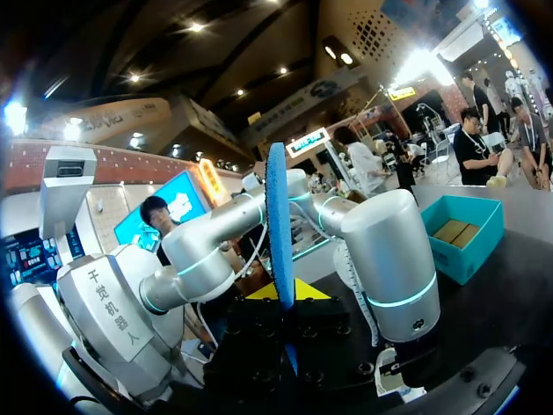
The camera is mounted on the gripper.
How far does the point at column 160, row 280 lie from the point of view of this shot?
37.6 cm.

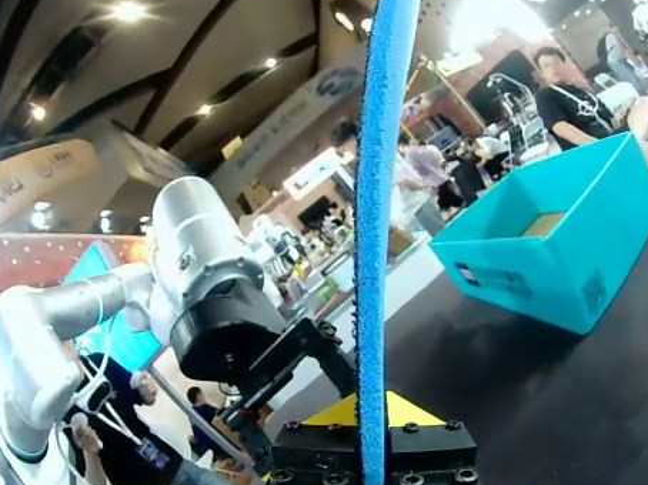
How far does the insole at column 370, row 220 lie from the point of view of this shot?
6.1 cm.

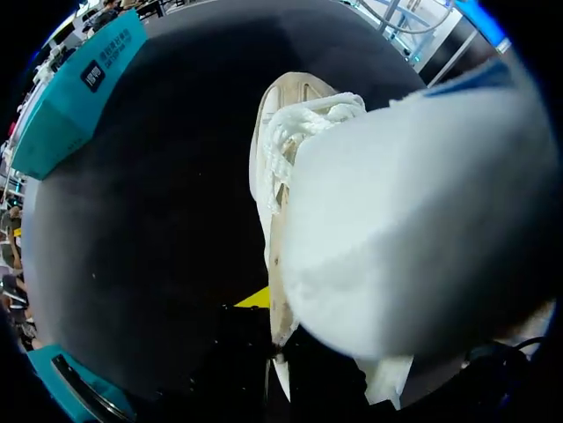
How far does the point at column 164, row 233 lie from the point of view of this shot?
15.6 cm.

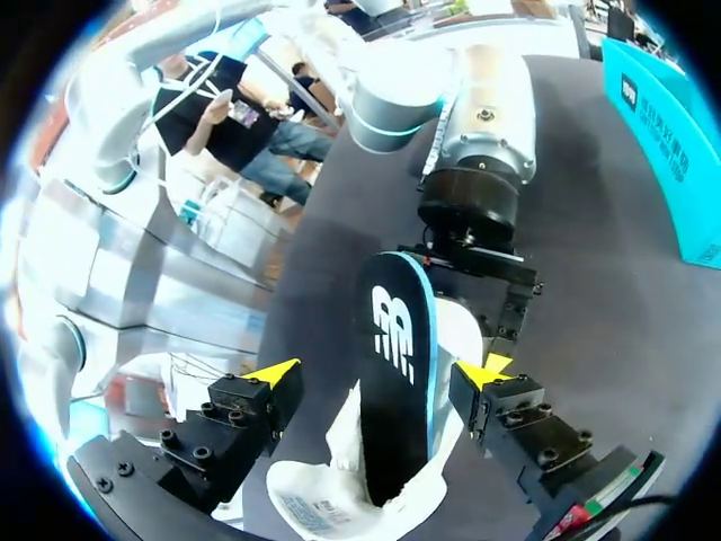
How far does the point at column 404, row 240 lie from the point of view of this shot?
30.5 cm.

